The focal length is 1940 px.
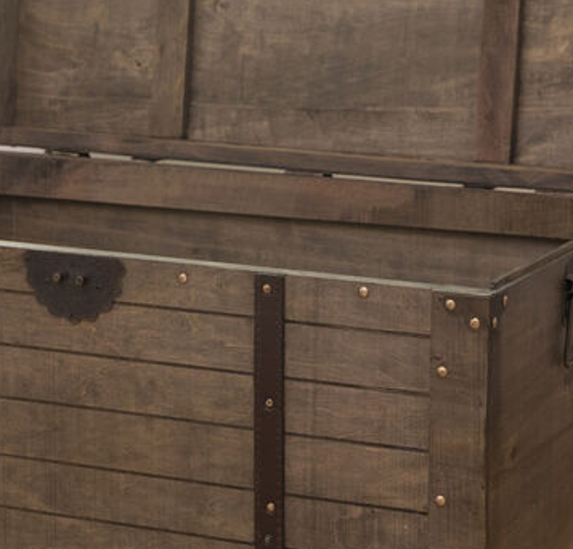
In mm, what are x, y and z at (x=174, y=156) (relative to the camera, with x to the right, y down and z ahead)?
(-147, -155, 2535)

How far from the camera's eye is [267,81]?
99.1 inches

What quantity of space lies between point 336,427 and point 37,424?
1.16ft

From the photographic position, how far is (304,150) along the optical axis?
2504 mm

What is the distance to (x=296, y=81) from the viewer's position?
2504 mm

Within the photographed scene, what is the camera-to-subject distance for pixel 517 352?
2017 millimetres

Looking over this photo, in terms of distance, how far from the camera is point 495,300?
76.9 inches

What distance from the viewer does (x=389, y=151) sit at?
2.47 metres

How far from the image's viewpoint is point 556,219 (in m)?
2.40

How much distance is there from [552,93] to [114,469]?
0.71 metres

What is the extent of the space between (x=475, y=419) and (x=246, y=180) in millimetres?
697

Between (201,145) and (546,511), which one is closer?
(546,511)

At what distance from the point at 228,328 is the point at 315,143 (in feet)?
1.65

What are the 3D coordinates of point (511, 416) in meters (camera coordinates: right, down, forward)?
(0.23, 0.15, 2.02)

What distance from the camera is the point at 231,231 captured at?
2592 millimetres

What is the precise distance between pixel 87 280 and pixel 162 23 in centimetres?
54

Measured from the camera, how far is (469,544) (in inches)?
79.0

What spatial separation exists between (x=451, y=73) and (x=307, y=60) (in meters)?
0.19

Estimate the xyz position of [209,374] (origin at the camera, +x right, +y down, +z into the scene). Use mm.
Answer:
(-83, 108, 2087)

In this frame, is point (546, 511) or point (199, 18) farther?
point (199, 18)

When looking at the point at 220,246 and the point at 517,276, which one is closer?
the point at 517,276
